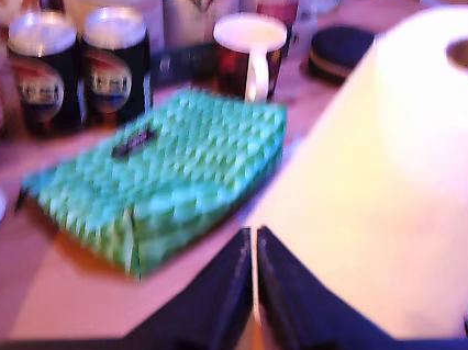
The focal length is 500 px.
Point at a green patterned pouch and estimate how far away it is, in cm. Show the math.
Location: (191, 169)
Opposite edges: (71, 234), (286, 115)
Span in pixels = √((286 − 71)² + (234 − 115)²) = 246 px
True span ≈ 21.4 cm
Depth = focal length × true span / span in pixels = 500 × 21.4 / 246 = 43.5 cm
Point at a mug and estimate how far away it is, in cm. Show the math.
Location: (249, 40)
Opposite edges: (219, 49), (279, 63)
Span in pixels = √((279 − 219)² + (63 − 49)²) = 62 px
True span ≈ 6.7 cm
Depth = focal length × true span / span in pixels = 500 × 6.7 / 62 = 54.0 cm
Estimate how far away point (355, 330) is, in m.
0.08
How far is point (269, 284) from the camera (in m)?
0.10
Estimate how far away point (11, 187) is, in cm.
44.9
